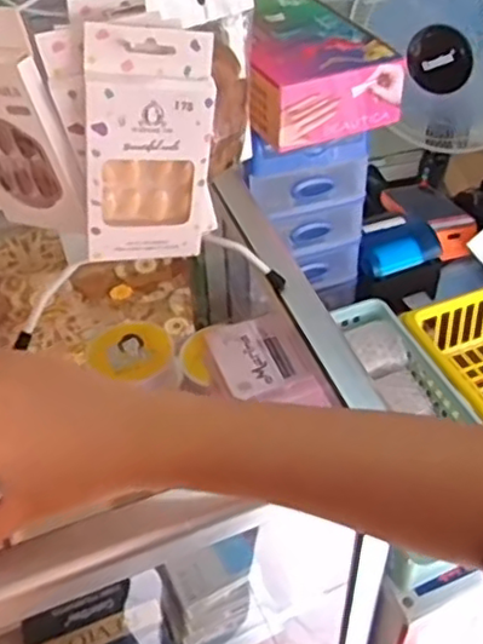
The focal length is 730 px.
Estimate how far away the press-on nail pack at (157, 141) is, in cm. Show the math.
Endpoints: (149, 26), (153, 259)
Actual size: about 13.5 cm
Size in the image = sqrt((153 - 149)^2 + (259 - 26)^2) = 233 px
Depth = focal length * actual size / size in the image = 730 * 13.5 / 233 = 42.3 cm
